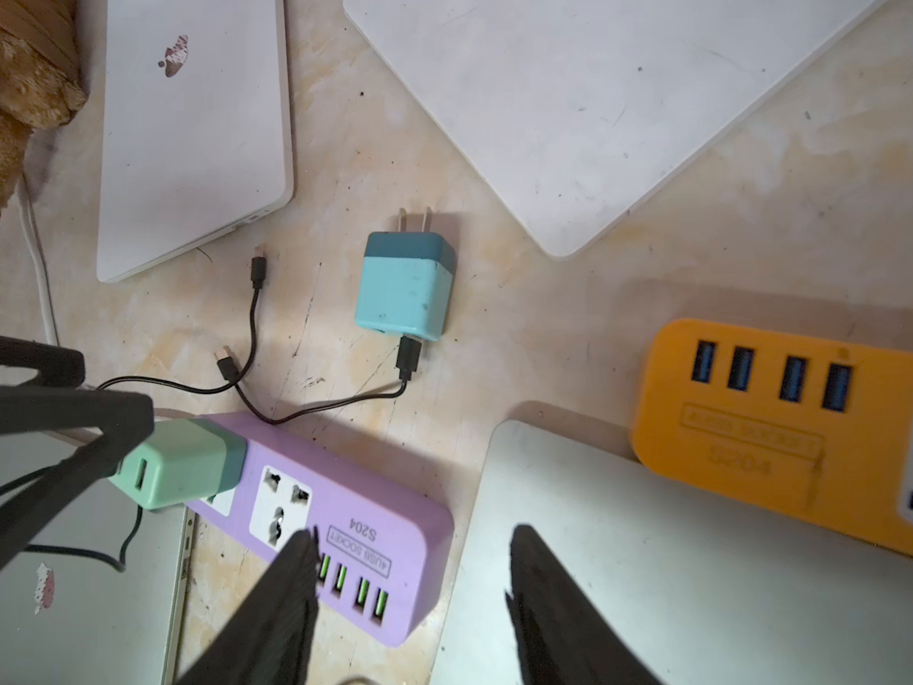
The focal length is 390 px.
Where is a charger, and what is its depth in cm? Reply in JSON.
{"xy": [410, 263], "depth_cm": 18.2}
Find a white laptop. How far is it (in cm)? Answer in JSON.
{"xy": [198, 138], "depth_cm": 28.7}
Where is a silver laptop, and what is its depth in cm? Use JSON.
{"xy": [67, 624], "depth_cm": 29.8}
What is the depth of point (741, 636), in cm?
12.5
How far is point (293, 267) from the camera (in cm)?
25.0
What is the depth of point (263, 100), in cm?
26.0
